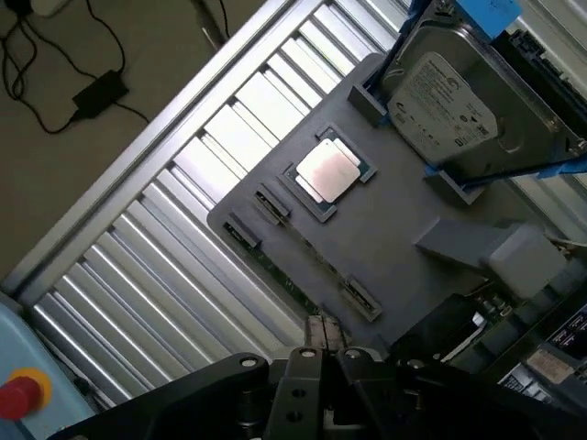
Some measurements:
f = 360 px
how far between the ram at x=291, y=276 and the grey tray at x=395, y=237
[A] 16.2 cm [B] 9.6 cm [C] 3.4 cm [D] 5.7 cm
B
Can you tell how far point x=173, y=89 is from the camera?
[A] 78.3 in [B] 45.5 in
B
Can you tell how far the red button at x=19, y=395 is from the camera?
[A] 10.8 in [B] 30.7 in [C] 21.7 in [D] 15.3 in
A
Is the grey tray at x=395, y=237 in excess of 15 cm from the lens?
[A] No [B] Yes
B
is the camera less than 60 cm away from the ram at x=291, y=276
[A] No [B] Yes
B
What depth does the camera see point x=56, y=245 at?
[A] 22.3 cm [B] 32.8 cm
B
